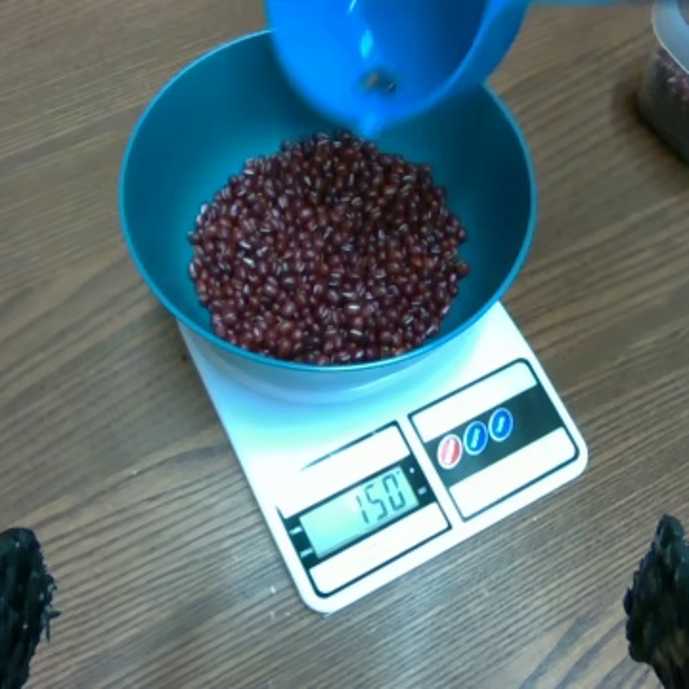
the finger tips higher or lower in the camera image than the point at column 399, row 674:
higher
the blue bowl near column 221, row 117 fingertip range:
0.25 meters
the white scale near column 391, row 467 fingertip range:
0.20 meters
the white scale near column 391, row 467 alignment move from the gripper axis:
0.02 meters to the right / 0.11 meters down
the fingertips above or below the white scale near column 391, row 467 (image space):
below
